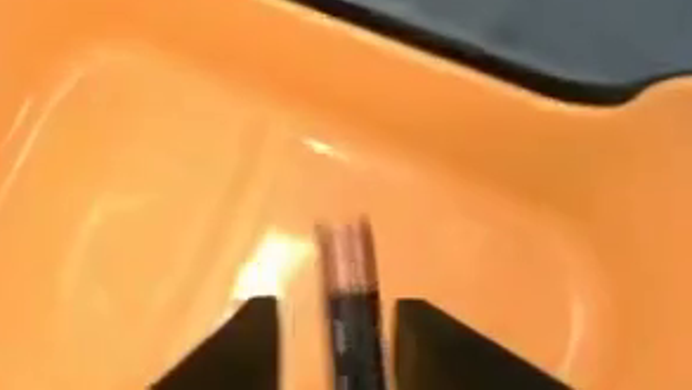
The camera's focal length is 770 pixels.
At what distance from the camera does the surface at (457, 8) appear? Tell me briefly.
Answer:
It's roughly 30.0 cm from the lens.
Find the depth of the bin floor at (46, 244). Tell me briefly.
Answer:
That's 29.8 cm.
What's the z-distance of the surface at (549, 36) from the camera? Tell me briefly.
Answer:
That's 29.5 cm.
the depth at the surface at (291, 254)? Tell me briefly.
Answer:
Looks like 28.4 cm.
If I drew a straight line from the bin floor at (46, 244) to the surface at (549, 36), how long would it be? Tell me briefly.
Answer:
roughly 21.2 cm
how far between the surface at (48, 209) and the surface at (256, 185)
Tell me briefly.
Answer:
That's roughly 8.8 cm.
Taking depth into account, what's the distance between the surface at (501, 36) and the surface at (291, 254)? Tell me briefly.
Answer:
It comes to 11.4 cm.
